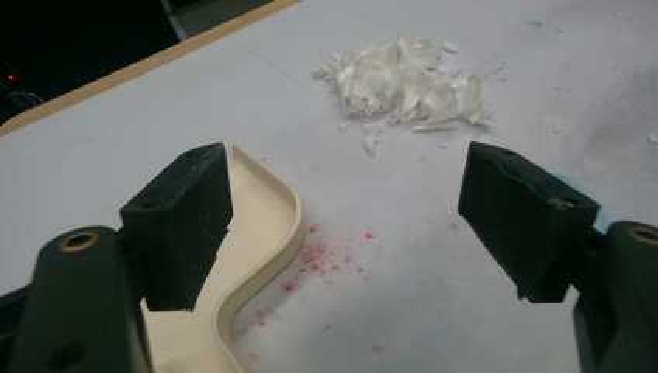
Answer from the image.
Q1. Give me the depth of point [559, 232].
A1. 7.1 centimetres

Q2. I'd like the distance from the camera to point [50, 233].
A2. 23.5 centimetres

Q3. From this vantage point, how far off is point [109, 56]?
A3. 151.4 centimetres

